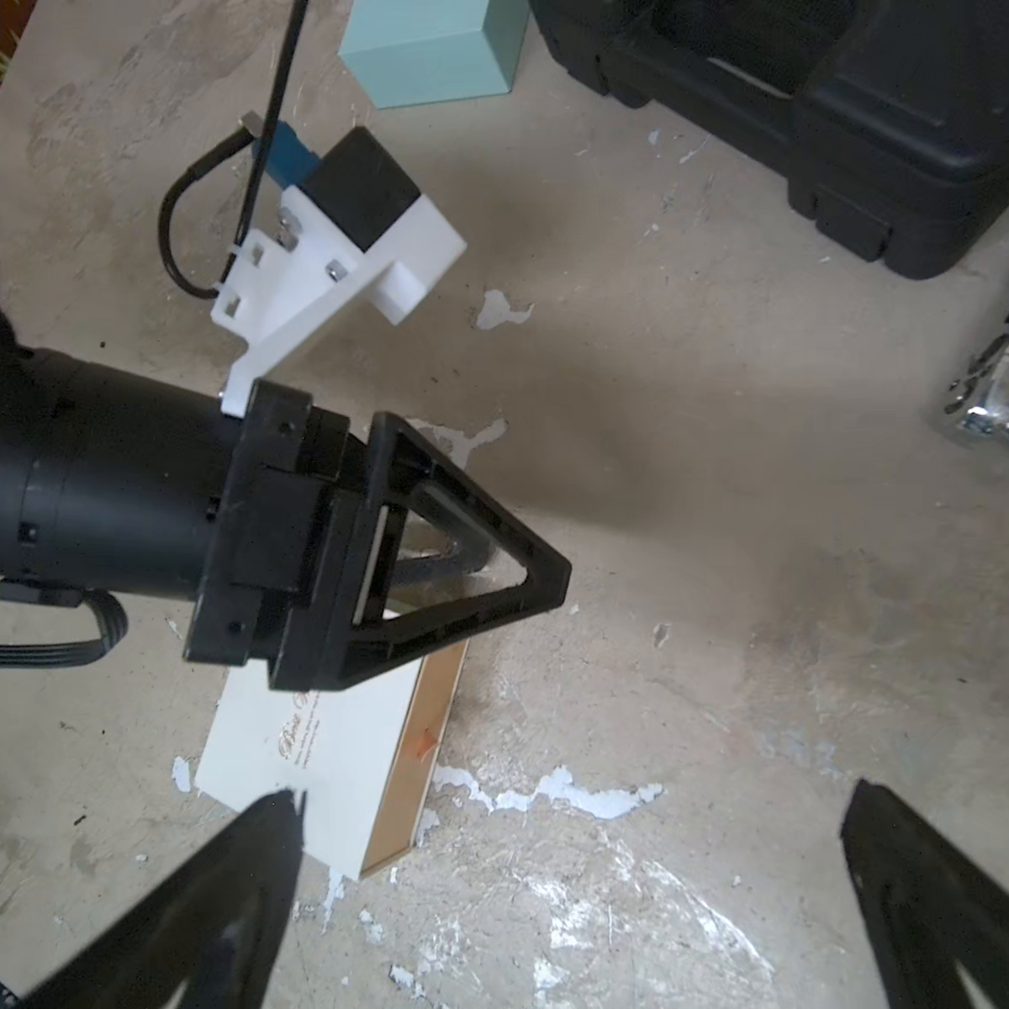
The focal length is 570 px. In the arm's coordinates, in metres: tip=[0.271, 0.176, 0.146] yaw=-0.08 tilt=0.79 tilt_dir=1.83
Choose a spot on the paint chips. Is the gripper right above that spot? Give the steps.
Paint chips: pixel (555, 790)
Going straight down, the gripper lands at: (681, 739)
Error right in the image: about -0.052 m
Error up in the image: about -0.020 m
Image right, in the arm's axes = (cos(yaw), sin(yaw)) = (cos(-0.08), sin(-0.08)) = (0.997, -0.080)
Image up, in the arm's axes = (-sin(yaw), cos(yaw)) = (0.080, 0.997)
Move = error right * image right + error up * image up = -0.052 * (0.997, -0.080) + (-0.020) * (0.080, 0.997) = (-0.053, -0.016) m
Target = tip + move = (0.271, 0.176) + (-0.053, -0.016) = (0.218, 0.160) m
Length of the move = sqrt((-0.053)^2 + (-0.016)^2) = 0.055 m
Lined up (within 0.02 m)? 0.055 >= 0.02, so no
